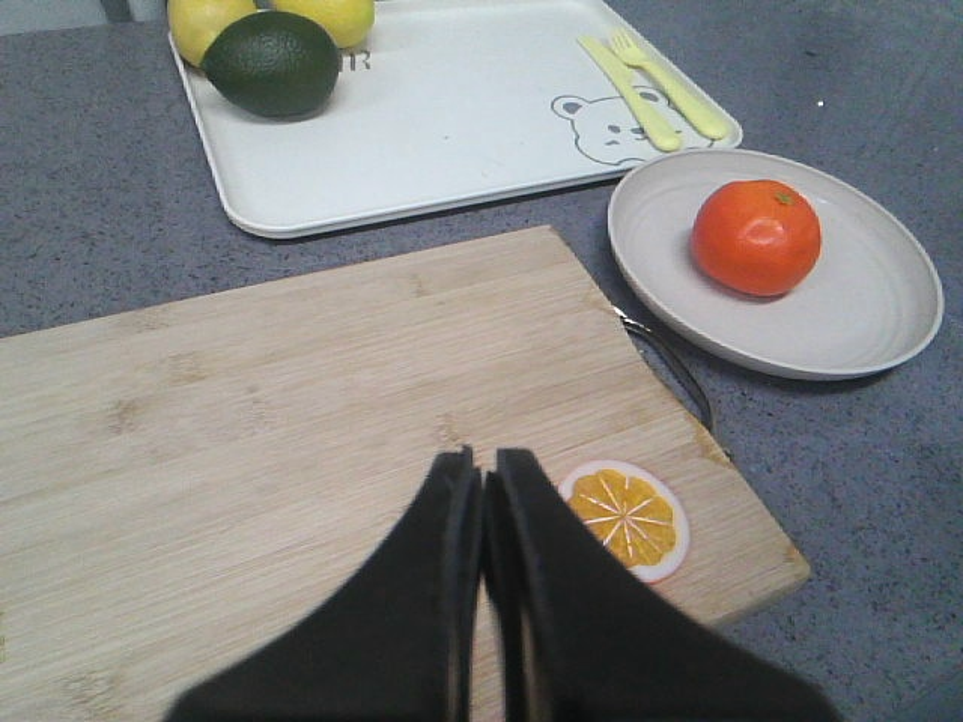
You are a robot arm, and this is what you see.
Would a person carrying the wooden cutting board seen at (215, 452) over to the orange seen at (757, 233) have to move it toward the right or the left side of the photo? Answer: right
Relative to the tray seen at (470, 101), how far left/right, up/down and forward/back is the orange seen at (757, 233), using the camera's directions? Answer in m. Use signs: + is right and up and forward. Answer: +0.163, -0.118, -0.143
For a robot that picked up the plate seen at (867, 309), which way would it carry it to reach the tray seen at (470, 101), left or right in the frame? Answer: left
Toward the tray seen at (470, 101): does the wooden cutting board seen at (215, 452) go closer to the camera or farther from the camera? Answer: farther
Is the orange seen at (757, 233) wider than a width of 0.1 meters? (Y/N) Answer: N
